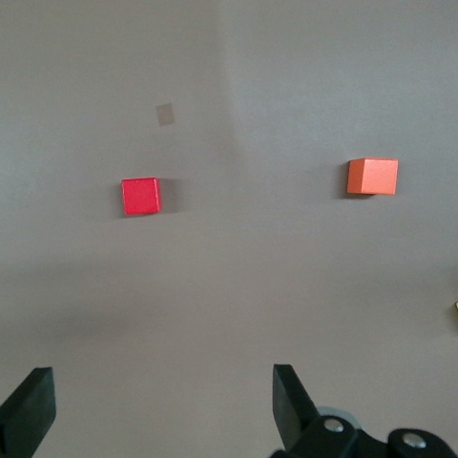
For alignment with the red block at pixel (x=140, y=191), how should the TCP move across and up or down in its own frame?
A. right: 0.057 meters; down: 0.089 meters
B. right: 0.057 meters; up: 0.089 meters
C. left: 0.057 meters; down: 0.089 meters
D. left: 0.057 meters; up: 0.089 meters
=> D
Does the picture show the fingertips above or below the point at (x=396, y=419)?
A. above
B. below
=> A
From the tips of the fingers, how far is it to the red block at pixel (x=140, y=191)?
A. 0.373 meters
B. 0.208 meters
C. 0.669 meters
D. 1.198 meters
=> A
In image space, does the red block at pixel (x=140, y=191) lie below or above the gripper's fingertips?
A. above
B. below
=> A
